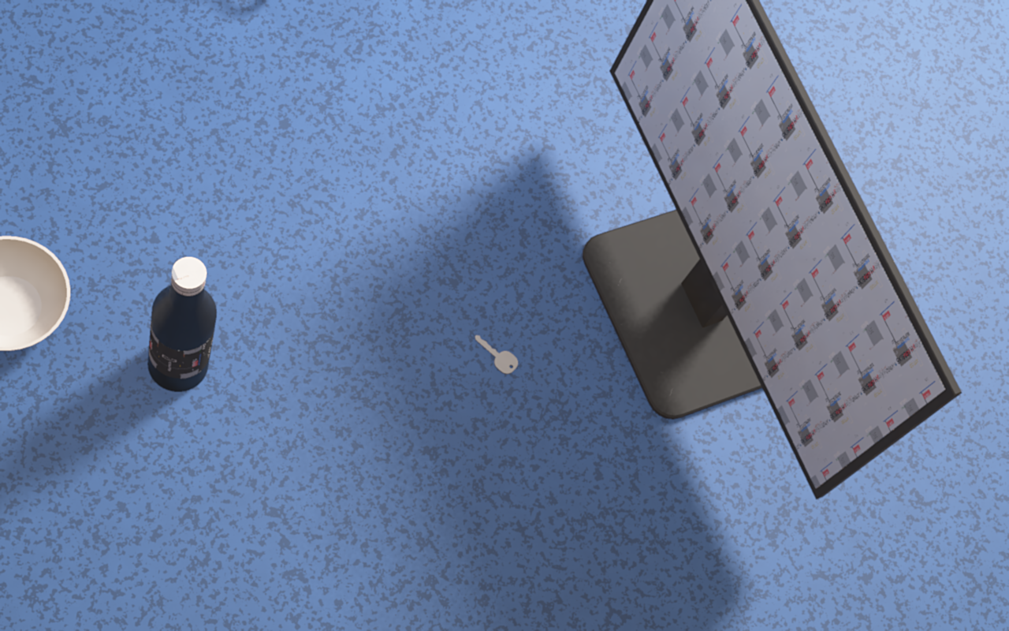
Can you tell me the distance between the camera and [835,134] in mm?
2032

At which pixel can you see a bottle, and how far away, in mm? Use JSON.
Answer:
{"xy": [182, 329], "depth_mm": 1612}

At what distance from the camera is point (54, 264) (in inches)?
68.43

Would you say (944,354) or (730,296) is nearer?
(730,296)

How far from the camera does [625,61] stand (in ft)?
6.045

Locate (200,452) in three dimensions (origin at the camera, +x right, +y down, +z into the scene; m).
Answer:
(-0.299, 0.135, 1.732)

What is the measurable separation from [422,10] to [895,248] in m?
0.598

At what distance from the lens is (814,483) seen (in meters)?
1.741

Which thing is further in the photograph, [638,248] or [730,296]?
[638,248]

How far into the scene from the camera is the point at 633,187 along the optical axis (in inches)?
76.73

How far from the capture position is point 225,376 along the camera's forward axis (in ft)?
5.796

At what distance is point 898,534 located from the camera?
6.098 ft

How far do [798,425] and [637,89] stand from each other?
389 mm

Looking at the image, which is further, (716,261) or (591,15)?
(591,15)

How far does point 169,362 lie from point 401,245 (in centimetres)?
30.4

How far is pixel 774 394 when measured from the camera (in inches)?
69.37

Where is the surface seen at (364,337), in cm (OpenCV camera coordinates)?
(-14.4, 2.3, 181.4)

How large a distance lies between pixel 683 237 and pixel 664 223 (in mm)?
27

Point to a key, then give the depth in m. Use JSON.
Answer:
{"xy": [500, 358], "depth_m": 1.835}
